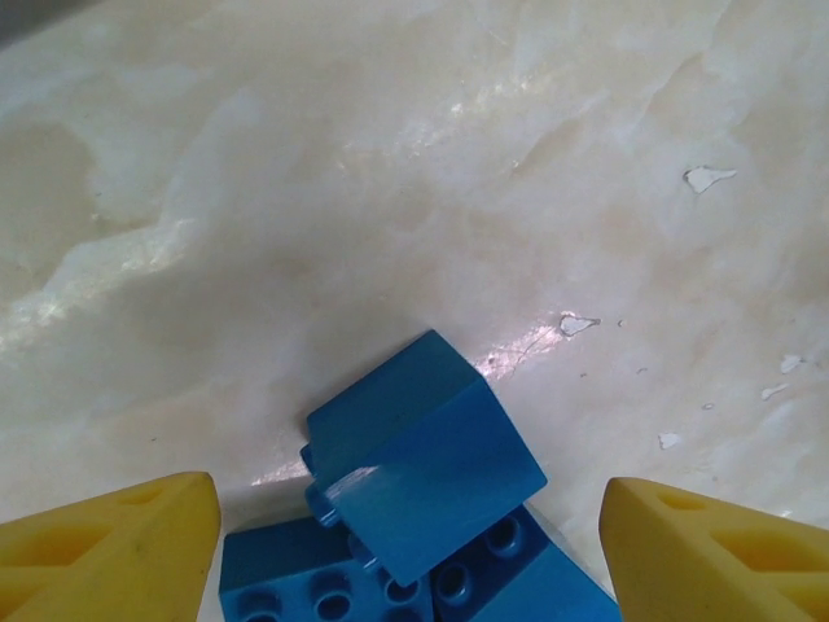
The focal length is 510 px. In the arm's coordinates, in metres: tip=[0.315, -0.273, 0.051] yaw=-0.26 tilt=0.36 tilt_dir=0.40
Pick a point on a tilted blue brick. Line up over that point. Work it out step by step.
Tilted blue brick: at (421, 454)
Going straight down, the gripper lands at: (401, 483)
Error right in the image ≈ 0.005 m
Error up in the image ≈ 0.006 m
Image right, in the arm's axes = (cos(yaw), sin(yaw)) = (cos(-0.26), sin(-0.26)) = (0.966, -0.257)
Image up, in the arm's axes = (-sin(yaw), cos(yaw)) = (0.257, 0.966)
Move = error right * image right + error up * image up = 0.005 * (0.966, -0.257) + 0.006 * (0.257, 0.966) = (0.006, 0.005) m
Target = tip + move = (0.315, -0.273) + (0.006, 0.005) = (0.321, -0.268) m
Distance to move = sqrt(0.006^2 + 0.005^2) = 0.008 m
Lined up before the move (within 0.02 m)? 0.008 < 0.02, so yes
